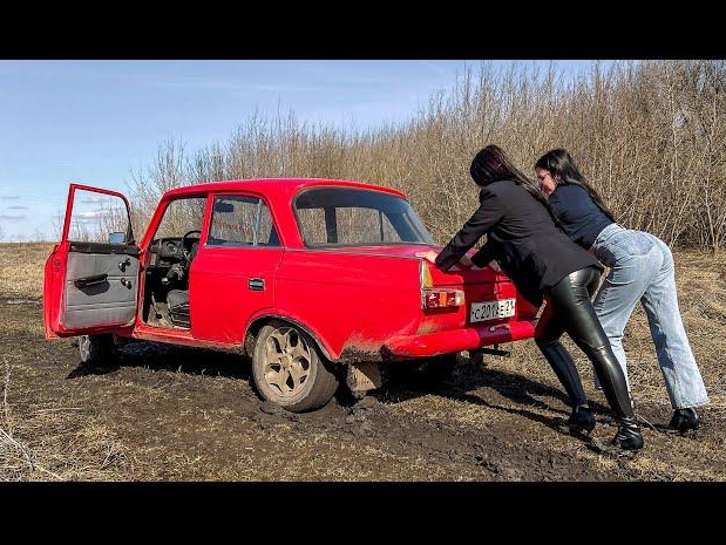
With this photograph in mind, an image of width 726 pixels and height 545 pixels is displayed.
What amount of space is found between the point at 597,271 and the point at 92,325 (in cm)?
419

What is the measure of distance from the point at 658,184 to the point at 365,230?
9019 millimetres

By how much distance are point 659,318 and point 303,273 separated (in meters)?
2.52

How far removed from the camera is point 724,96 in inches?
489

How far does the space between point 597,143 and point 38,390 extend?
10.3 meters

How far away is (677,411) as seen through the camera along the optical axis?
4.34m

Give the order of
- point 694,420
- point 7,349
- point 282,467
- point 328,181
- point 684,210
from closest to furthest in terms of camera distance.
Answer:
1. point 282,467
2. point 694,420
3. point 328,181
4. point 7,349
5. point 684,210

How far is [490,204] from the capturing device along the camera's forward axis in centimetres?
402

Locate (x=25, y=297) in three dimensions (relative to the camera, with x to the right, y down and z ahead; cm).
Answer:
(-713, 52, 1323)

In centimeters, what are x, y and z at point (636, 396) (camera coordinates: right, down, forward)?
(232, 106, 534)

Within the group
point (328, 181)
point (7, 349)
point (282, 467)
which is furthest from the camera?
point (7, 349)

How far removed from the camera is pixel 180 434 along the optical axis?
4174 mm

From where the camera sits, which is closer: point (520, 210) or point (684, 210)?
point (520, 210)

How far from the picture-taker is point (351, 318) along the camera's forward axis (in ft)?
13.9

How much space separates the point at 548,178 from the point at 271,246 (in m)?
2.11

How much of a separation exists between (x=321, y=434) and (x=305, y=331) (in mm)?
735

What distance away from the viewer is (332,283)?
14.2 ft

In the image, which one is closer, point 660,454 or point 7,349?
point 660,454

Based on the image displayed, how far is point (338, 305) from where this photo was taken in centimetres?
429

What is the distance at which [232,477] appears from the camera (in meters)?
3.42

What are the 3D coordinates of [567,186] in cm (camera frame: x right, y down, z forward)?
(138, -58, 424)

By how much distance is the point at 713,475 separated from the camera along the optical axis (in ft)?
11.6

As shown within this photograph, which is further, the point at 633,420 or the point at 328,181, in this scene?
the point at 328,181
